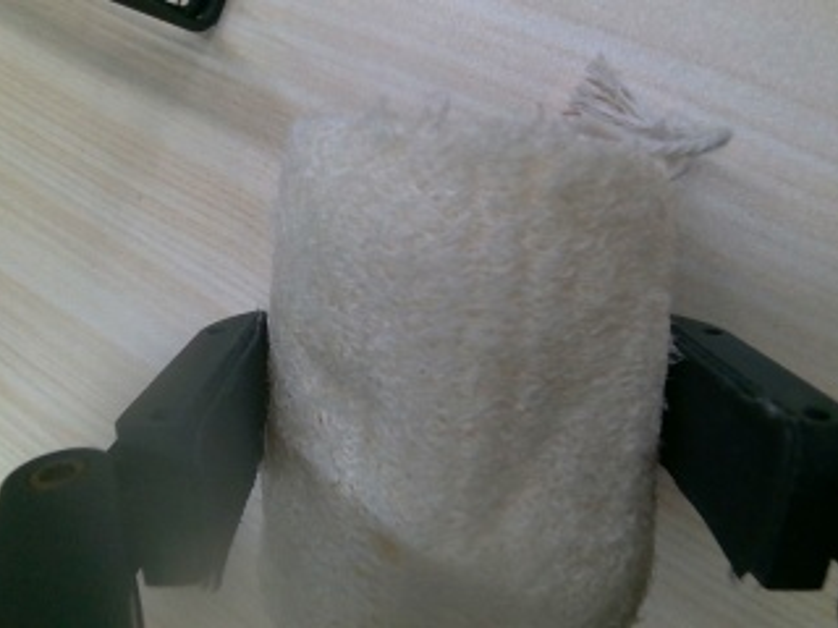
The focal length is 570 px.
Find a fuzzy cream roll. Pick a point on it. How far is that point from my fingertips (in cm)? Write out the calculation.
Where the fingertips would meet: pixel (450, 346), depth ≈ 11.2 cm
Fuzzy cream roll: pixel (472, 231), depth ≈ 6.7 cm
Ahead = object depth - fingertip depth = 6.7 - 11.2 = -4.5 cm
Right of the fingertips ≈ -0.1 cm
Down from the fingertips ≈ -1.6 cm
Total distance = sqrt(ahead^2 + right^2 + down^2) = sqrt((-4.5)^2 + (-0.1)^2 + (-1.6)^2) = 4.8 cm
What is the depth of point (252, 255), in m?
0.14
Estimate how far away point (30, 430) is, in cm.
17.9
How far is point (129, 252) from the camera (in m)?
0.15
